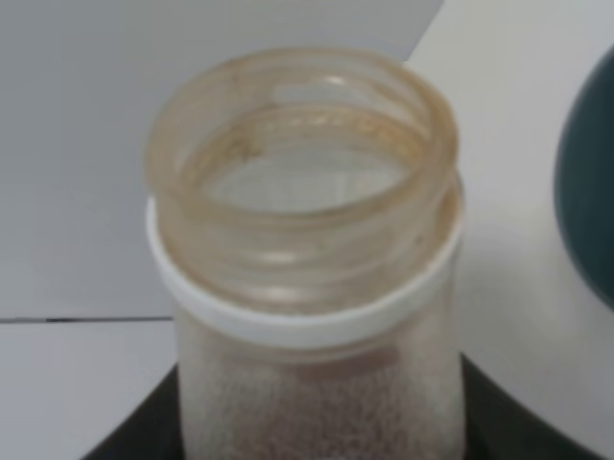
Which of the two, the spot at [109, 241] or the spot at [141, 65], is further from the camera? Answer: spot at [109, 241]
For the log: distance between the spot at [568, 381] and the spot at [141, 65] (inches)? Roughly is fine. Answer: 10
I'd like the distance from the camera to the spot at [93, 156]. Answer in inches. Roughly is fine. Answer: 14
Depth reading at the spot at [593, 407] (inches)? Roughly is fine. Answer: 7
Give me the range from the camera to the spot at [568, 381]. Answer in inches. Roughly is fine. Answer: 8
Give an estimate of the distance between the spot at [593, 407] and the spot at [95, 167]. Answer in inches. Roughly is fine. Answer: 12
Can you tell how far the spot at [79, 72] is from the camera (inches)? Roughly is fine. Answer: 13
